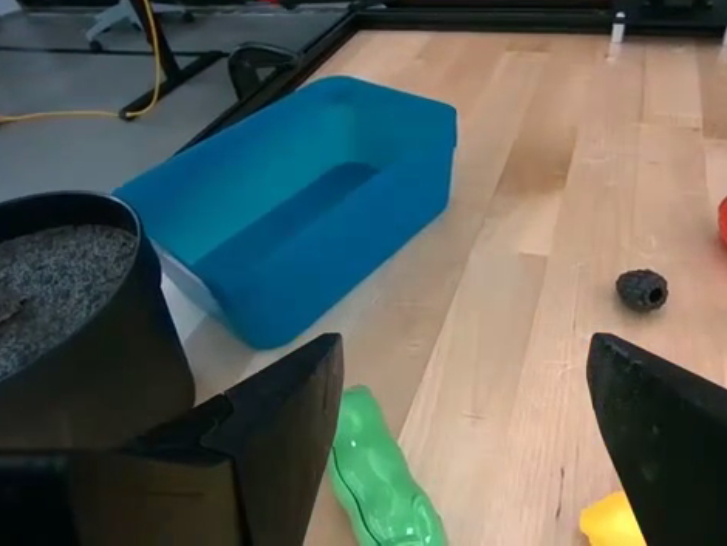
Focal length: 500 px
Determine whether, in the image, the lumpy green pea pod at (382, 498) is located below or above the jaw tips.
Below.
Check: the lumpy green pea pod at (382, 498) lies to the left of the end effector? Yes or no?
Yes.
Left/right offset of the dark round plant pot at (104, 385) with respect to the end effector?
Left: 13.0 centimeters.
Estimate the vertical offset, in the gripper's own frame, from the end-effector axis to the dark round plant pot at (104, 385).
Down: 4.8 centimeters.
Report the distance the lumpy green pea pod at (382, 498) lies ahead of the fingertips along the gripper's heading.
4.7 centimeters.
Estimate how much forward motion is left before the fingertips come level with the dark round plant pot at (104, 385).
6.4 centimeters.
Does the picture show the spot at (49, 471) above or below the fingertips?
Below.
